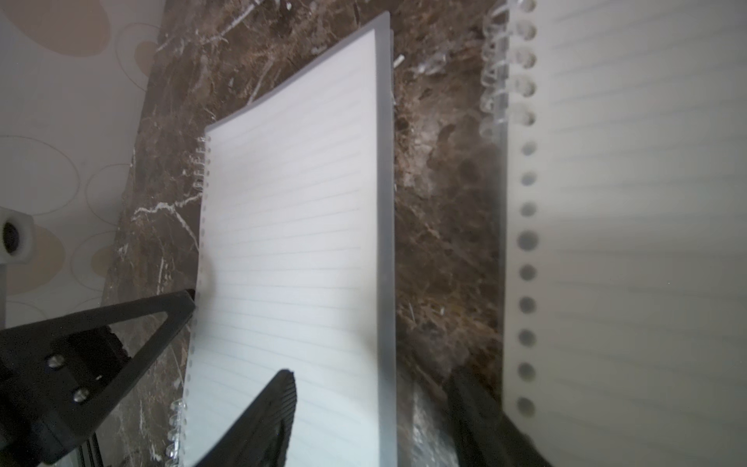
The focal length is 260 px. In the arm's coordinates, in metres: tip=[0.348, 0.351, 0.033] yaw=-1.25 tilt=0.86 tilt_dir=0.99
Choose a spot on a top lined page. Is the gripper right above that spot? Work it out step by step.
Top lined page: pixel (626, 367)
Going straight down, the gripper lands at: (400, 367)
Offset right in the picture ~ 0.071 m
Offset up in the picture ~ 0.013 m
Picture right, in the arm's axes = (cos(yaw), sin(yaw)) = (cos(-1.25), sin(-1.25)) = (0.315, -0.949)
Picture up, in the arm's axes = (-sin(yaw), cos(yaw)) = (0.949, 0.315)
Move = offset right * picture right + offset up * picture up = 0.071 * (0.315, -0.949) + 0.013 * (0.949, 0.315) = (0.035, -0.063) m
New position = tip + move = (0.348, 0.351) + (0.035, -0.063) = (0.383, 0.288) m
Distance to move = sqrt(0.035**2 + (-0.063)**2) = 0.072 m
Lined up (within 0.02 m)? 0.072 >= 0.02, so no
